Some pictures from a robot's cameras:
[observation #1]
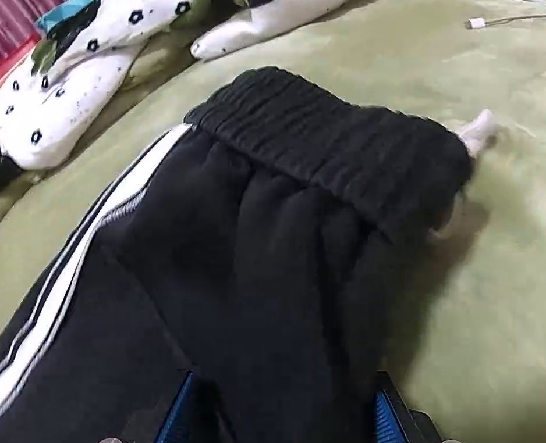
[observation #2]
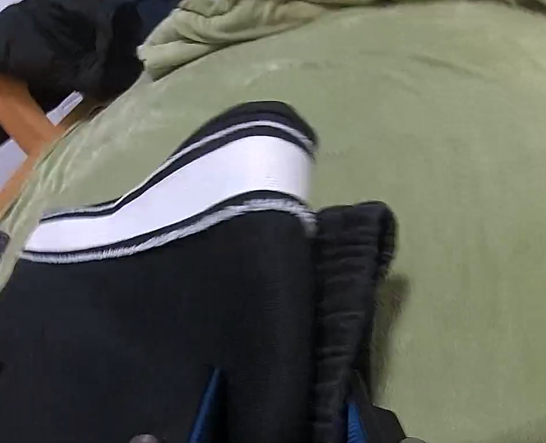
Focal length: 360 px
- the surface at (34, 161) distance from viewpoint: 73.7 centimeters
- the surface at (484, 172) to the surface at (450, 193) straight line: 2.9 centimeters
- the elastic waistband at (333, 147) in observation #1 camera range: 12.7 centimeters
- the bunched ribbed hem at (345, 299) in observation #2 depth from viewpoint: 11.8 centimeters
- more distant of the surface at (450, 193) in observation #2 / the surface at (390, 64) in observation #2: the surface at (390, 64) in observation #2
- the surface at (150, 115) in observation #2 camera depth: 54.4 centimeters
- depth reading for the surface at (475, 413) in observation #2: 10.7 centimeters
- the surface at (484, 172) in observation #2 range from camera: 18.7 centimeters
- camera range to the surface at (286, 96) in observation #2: 35.7 centimeters
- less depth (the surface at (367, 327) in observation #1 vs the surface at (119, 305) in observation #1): the surface at (367, 327) in observation #1
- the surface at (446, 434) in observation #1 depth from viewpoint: 8.4 centimeters
